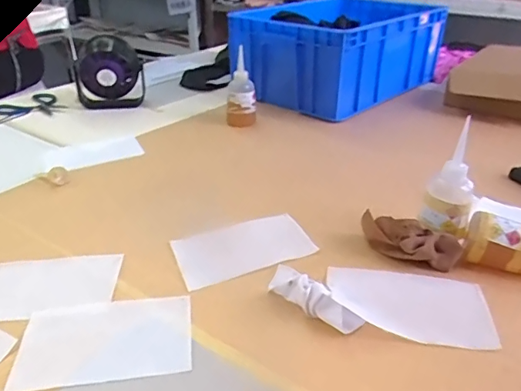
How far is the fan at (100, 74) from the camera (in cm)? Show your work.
Opposite edges: (108, 34), (108, 108)
Real size ≈ 17.0 cm
Size in the image = 108 − 34 = 74 px
Focal length ≈ 470 px
Distance from the camera = focal length × real size / size in the image = 470 × 17.0 / 74 = 108.0 cm
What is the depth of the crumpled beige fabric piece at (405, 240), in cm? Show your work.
Opposite edges: (361, 224), (462, 253)
Real size ≈ 13.7 cm
Size in the image = √((462 − 361)² + (253 − 224)²) = 105 px
Distance from the camera = focal length × real size / size in the image = 470 × 13.7 / 105 = 61.3 cm
